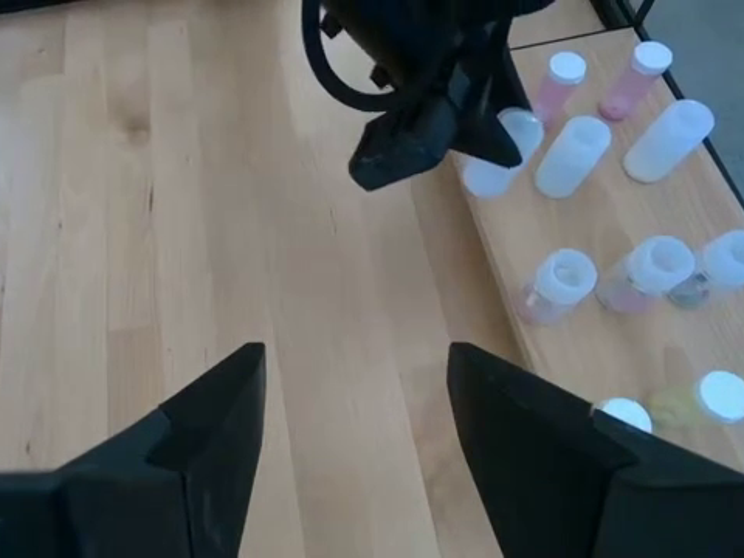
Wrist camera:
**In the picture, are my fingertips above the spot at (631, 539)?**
yes

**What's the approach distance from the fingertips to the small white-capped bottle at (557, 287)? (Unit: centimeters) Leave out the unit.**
19.1

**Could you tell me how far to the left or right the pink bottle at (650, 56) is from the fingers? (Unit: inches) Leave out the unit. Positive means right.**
9.5

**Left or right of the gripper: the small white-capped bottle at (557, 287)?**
right

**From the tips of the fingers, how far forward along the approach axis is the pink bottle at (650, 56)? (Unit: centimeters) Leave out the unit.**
30.6

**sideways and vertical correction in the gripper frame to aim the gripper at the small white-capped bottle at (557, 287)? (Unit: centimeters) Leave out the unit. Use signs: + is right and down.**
14.3, 6.1

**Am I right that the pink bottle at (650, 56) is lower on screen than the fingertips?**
no

